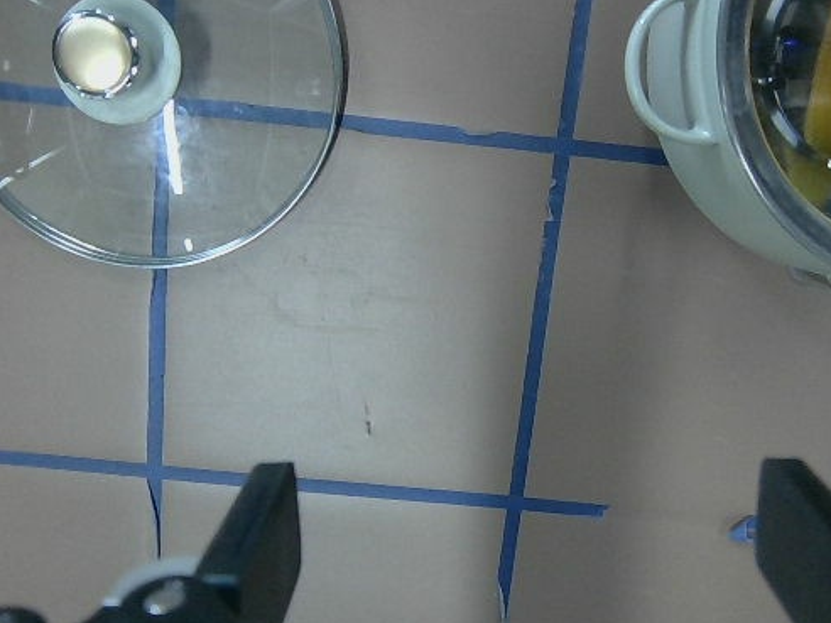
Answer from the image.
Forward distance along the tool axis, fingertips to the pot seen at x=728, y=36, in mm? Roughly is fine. About 213 millimeters
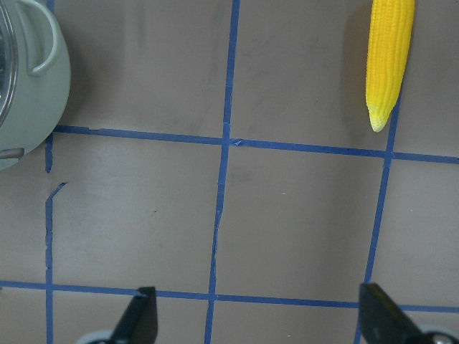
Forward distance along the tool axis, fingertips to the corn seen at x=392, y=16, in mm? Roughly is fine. About 273 millimeters
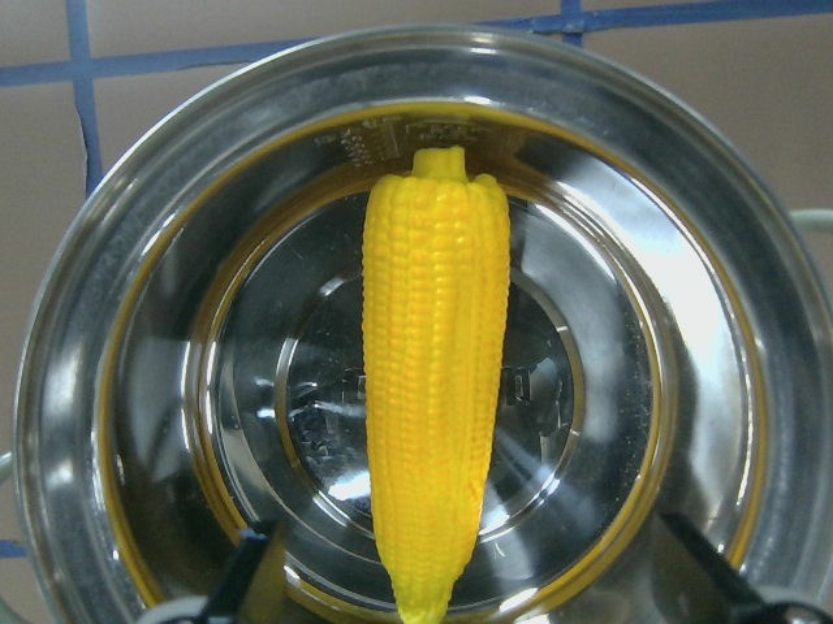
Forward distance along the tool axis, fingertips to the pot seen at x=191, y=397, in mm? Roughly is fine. About 104 millimeters
